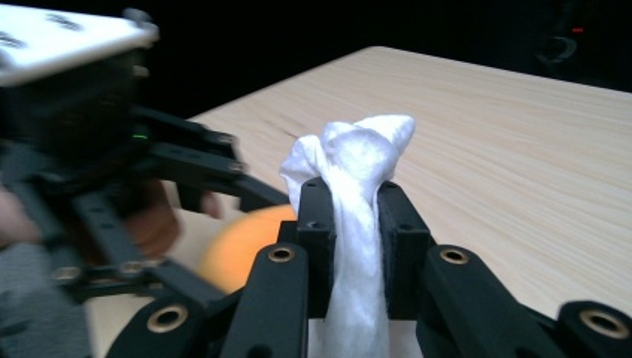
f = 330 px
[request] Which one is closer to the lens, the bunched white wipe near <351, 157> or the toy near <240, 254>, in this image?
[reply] the bunched white wipe
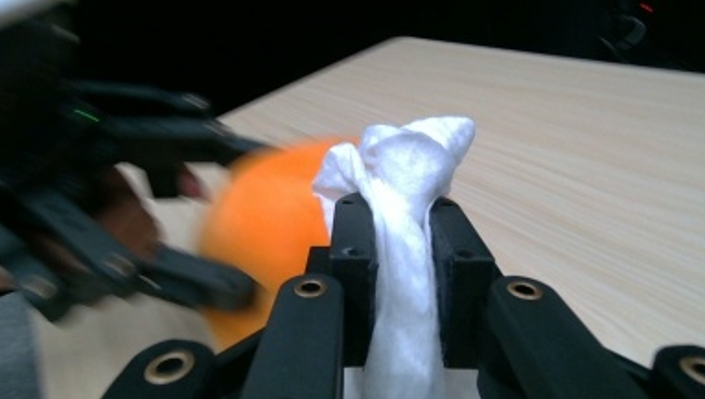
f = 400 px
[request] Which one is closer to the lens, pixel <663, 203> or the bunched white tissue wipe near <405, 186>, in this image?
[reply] the bunched white tissue wipe near <405, 186>
